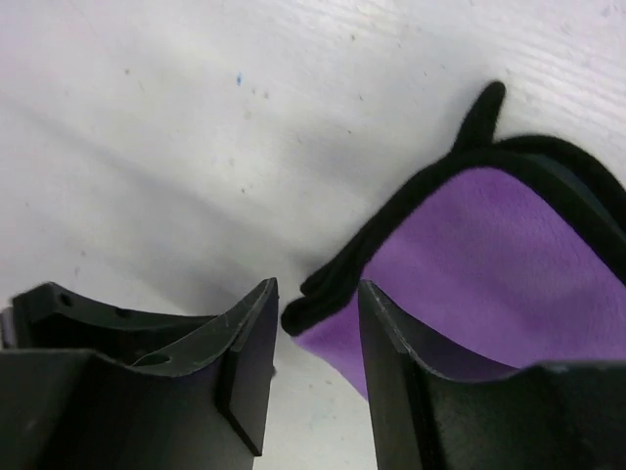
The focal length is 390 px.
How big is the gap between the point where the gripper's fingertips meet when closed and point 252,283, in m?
0.119

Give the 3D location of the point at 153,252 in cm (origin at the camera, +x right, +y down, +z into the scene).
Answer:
(-12.2, 0.8, 27.8)

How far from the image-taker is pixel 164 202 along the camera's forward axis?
258mm

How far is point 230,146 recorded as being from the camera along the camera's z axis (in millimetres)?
227

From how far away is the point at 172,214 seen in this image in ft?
0.853

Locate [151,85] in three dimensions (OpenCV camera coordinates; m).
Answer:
(-0.102, -0.093, 0.229)

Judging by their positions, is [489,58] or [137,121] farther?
[137,121]

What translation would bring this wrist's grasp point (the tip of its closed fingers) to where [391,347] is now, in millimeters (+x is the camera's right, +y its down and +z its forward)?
(17, 5, -67)

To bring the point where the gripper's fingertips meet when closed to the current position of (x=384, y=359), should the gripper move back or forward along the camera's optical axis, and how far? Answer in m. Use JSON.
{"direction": "back", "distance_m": 0.061}

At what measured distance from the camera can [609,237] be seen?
0.497ft

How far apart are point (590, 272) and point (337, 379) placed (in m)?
0.169

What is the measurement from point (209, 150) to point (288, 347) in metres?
0.142

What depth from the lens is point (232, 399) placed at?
2.92 inches

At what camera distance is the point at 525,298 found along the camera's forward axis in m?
0.180

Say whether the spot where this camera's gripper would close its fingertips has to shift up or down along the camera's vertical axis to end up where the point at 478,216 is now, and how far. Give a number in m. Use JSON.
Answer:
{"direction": "up", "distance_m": 0.029}

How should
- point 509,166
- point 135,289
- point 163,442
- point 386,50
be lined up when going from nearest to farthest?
1. point 163,442
2. point 509,166
3. point 386,50
4. point 135,289

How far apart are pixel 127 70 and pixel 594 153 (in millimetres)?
255

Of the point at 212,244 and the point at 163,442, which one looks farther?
the point at 212,244

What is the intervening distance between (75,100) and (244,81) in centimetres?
12.7

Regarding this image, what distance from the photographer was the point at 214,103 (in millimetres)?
220

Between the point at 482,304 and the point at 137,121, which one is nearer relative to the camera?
the point at 482,304

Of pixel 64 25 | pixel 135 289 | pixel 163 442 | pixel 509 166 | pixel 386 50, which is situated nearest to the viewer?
pixel 163 442

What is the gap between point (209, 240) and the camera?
0.845 feet

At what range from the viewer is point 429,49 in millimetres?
176

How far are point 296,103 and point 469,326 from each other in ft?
0.488

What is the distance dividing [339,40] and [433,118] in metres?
0.060

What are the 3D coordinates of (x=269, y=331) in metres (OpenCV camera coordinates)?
(-0.016, 0.029, 0.122)
